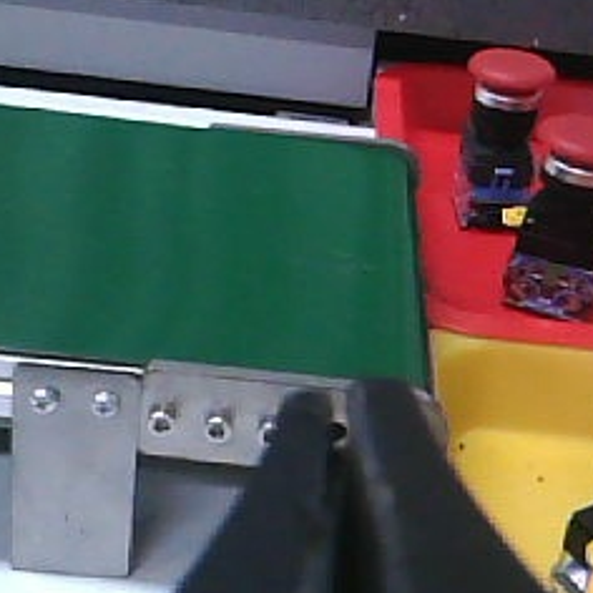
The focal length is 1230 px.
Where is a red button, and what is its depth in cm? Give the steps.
Pixel: (511, 71)
Edge pixels: (467, 66), (555, 77)
Span in the image = sqrt((555 - 467)^2 + (77 - 66)^2) = 89 px
True span ≈ 3.7 cm
Distance = focal length * true span / span in the image = 1230 * 3.7 / 89 = 51.1 cm
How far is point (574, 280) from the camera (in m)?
0.484
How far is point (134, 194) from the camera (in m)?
0.406
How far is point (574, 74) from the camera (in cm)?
64.4
